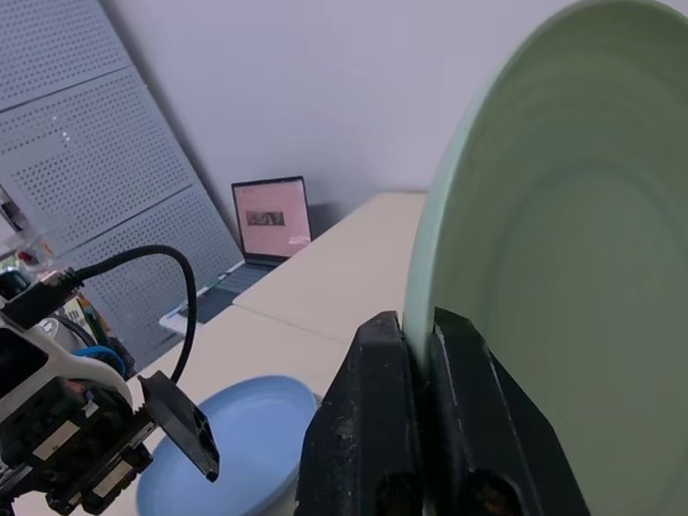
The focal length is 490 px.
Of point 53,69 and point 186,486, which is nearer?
point 186,486

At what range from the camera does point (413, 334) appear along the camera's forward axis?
0.080 m

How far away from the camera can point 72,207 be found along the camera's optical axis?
1154mm

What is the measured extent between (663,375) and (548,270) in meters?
0.062

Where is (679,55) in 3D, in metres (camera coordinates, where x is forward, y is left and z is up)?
(0.138, -0.095, 0.058)

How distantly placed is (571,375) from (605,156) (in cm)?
6.5

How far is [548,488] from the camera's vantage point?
0.192 ft

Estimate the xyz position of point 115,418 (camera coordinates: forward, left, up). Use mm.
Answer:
(237, 110, -78)

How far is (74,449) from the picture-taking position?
0.226m

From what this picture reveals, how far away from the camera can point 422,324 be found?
7.9 centimetres

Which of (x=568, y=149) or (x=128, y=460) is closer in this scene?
(x=568, y=149)

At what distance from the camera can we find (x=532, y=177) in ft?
0.421

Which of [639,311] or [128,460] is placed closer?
[639,311]

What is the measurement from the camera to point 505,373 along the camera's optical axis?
7.2 cm

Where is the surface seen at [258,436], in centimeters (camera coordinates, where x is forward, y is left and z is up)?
(47.7, 8.4, -17.4)

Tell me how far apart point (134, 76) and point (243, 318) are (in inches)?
31.44

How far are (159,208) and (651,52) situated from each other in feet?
4.159

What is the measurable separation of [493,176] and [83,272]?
0.652 feet

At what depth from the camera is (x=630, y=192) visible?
0.151 meters

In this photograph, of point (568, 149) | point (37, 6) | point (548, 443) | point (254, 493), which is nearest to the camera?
point (548, 443)

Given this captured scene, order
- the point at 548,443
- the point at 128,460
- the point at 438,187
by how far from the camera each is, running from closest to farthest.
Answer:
1. the point at 548,443
2. the point at 438,187
3. the point at 128,460

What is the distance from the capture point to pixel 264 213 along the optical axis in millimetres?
1052

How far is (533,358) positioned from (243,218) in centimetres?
102.9
